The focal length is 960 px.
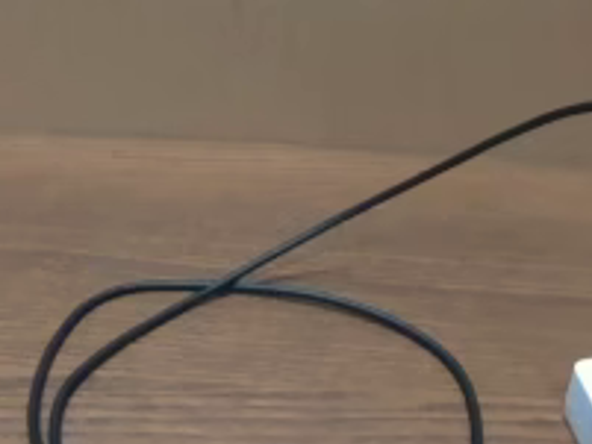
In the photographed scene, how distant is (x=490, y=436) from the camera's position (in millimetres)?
399

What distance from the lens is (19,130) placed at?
628 millimetres

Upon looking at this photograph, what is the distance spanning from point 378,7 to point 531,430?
29.8 centimetres

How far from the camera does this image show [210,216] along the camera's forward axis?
0.543m

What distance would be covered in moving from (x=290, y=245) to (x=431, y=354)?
0.104 meters

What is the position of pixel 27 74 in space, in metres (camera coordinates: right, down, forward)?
(-0.178, -0.097, 0.613)

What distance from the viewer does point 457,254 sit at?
1.738 ft

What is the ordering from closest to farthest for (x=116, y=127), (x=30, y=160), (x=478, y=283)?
(x=478, y=283) < (x=30, y=160) < (x=116, y=127)

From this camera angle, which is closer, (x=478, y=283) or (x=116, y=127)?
(x=478, y=283)

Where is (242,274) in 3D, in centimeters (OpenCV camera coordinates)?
(-2.8, 2.6, 48.4)

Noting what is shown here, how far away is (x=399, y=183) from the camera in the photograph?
0.595 m

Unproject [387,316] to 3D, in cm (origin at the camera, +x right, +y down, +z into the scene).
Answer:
(4.2, 4.4, 46.6)

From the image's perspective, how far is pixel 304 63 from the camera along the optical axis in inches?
24.34

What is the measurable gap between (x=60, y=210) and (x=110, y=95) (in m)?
0.116

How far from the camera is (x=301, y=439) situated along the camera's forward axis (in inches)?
15.17

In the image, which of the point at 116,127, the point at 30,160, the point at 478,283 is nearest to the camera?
the point at 478,283

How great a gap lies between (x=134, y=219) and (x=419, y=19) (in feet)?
0.732

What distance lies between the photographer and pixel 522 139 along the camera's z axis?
0.647 metres

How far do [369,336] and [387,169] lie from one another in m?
0.188

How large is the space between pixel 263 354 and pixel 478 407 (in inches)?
3.67

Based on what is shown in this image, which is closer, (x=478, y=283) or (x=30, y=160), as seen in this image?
(x=478, y=283)

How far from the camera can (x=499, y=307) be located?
1.593 feet
